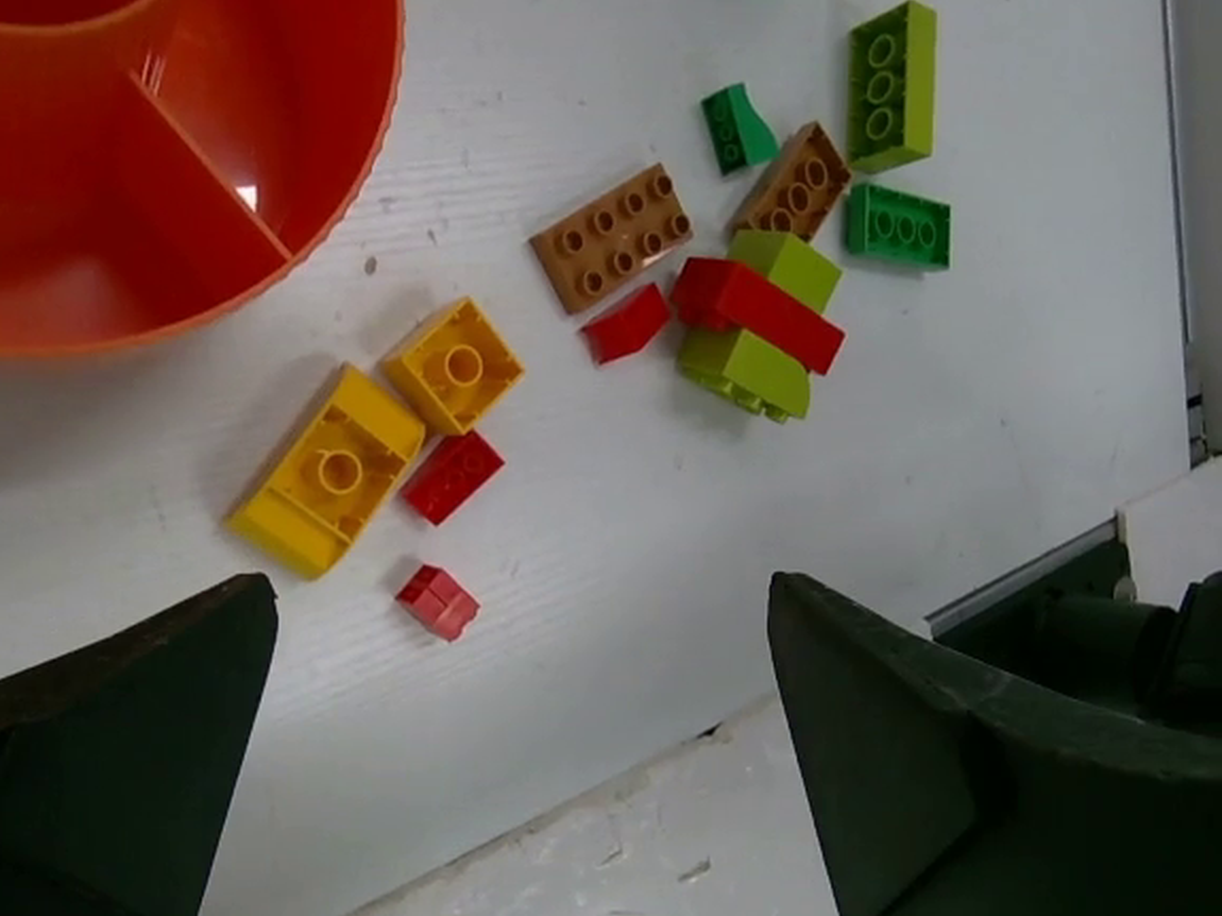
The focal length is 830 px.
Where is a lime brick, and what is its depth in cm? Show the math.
Position in the image: (781, 256)
Edge pixels: (739, 232), (833, 290)
Span in the image = sqrt((833 - 739)^2 + (290 - 232)^2) = 110 px
True span: about 4.3 cm
Depth = focal length * true span / span in the image = 830 * 4.3 / 110 = 32.4 cm
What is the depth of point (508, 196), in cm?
29.3
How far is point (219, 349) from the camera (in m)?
0.25
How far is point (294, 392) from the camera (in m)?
0.26
